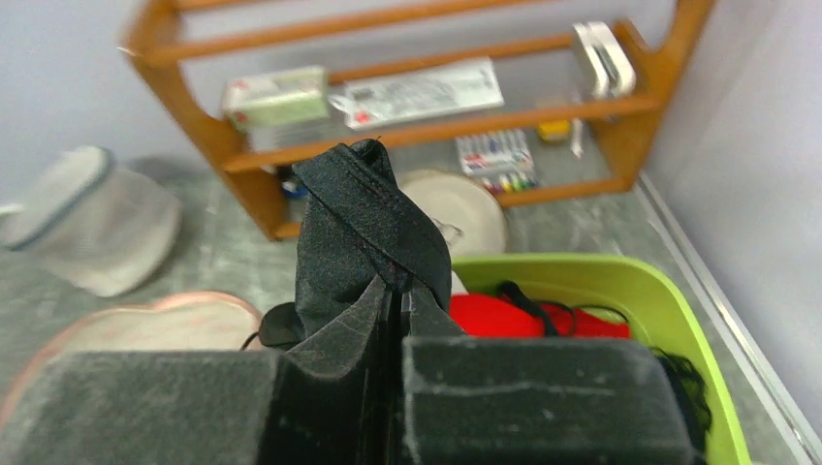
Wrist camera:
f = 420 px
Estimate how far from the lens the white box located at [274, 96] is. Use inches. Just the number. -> 18.4
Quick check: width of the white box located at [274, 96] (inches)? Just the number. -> 2.5
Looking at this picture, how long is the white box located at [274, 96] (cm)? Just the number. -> 12.0
